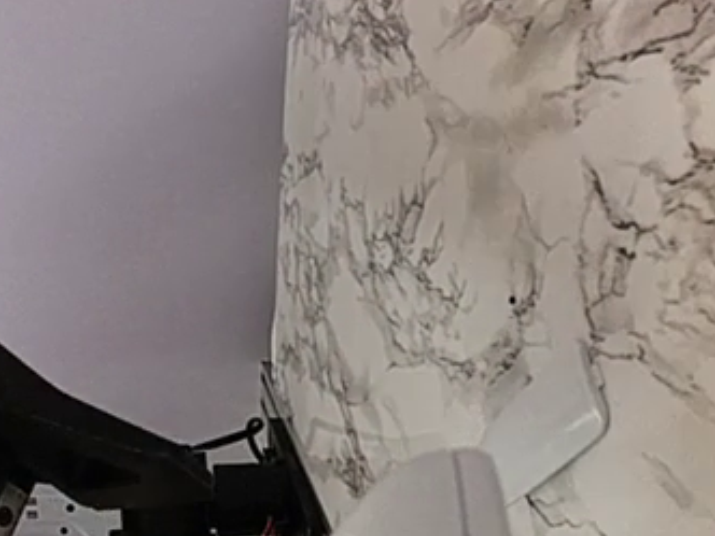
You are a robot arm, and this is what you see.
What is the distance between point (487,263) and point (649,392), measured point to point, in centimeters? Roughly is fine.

10 cm

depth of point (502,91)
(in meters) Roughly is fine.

0.23 m

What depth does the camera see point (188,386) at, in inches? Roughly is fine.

31 in

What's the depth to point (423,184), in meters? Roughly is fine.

0.31 m

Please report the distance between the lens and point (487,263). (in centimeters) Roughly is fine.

25 cm

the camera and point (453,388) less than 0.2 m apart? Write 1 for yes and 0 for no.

0

